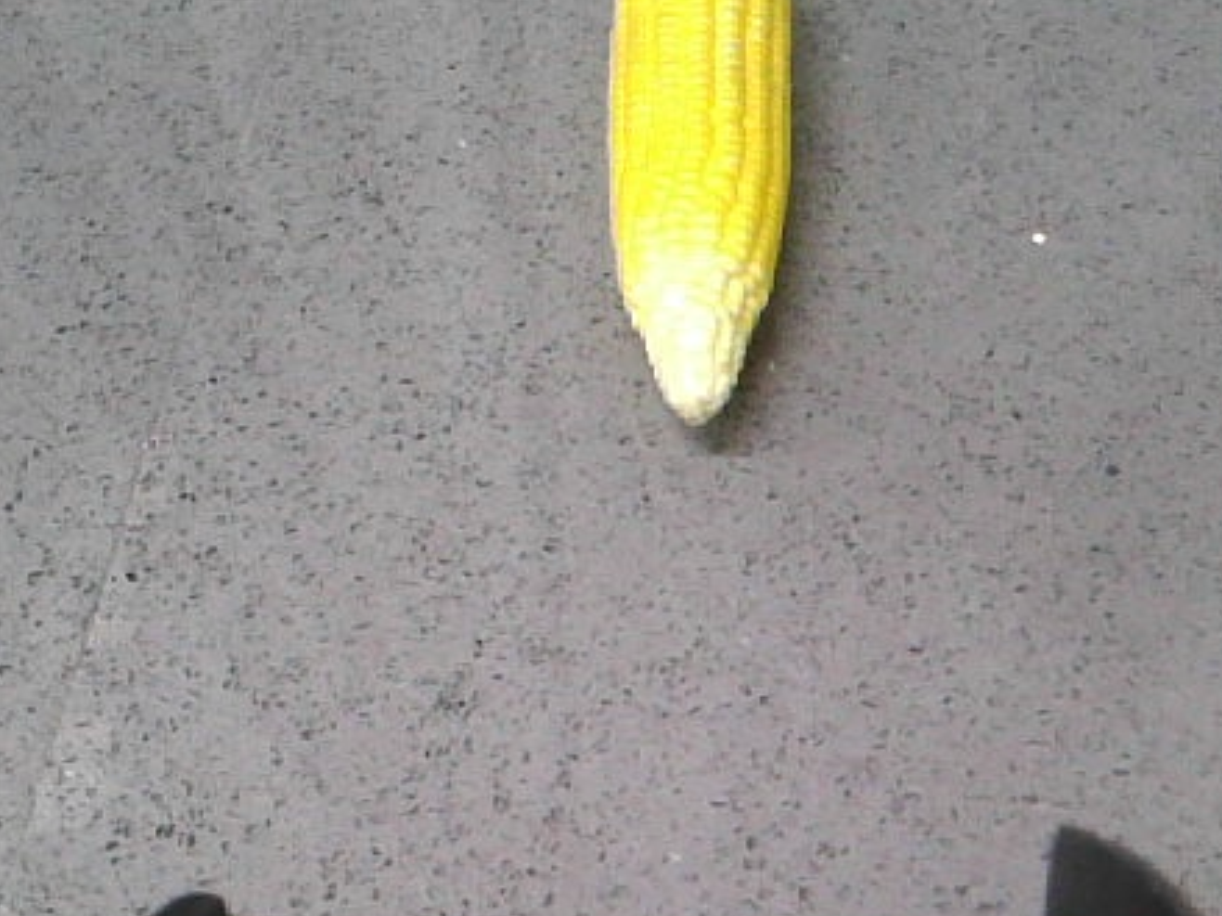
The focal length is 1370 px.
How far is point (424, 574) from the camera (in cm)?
31.9
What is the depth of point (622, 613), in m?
0.31
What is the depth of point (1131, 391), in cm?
34.8
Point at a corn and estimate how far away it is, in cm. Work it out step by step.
Pixel: (700, 43)
Edges: (613, 199), (786, 199)
Span in the image = 786 - 613 = 173 px
Real span: about 4.3 cm
Distance = focal length * real span / span in the image = 1370 * 4.3 / 173 = 34.1 cm
